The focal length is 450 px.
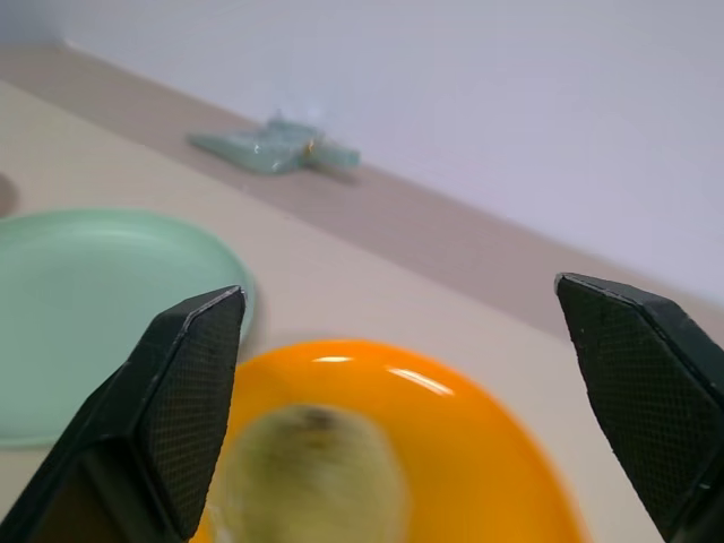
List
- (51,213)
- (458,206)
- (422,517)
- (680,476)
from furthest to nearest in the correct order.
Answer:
(458,206) > (51,213) > (422,517) > (680,476)

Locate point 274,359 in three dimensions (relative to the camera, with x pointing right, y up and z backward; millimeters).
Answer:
(-46, -51, -254)

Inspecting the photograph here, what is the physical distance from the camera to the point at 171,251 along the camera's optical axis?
322 mm

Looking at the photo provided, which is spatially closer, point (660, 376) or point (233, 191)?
point (660, 376)

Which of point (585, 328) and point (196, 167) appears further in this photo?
point (196, 167)

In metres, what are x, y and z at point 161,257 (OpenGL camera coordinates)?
(-0.139, 0.009, -0.318)

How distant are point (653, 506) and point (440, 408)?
19.4cm

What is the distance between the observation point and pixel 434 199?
538 millimetres

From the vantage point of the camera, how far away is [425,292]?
0.37 meters

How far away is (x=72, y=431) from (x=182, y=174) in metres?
0.43

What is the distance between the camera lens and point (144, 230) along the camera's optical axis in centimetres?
32.8

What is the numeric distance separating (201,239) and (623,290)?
0.948 feet

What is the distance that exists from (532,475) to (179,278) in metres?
0.24

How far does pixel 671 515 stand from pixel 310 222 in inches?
14.96

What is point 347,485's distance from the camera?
207mm

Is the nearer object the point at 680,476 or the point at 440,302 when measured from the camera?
the point at 680,476

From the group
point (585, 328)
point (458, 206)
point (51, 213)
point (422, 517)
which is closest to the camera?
point (585, 328)

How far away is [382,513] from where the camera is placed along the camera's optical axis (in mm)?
204

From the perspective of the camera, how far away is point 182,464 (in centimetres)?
6.7

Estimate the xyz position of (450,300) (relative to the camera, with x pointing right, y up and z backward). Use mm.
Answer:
(78, -25, -370)

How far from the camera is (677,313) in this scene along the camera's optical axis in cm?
7.2

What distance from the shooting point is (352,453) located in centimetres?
22.1

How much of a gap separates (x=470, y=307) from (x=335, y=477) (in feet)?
0.66
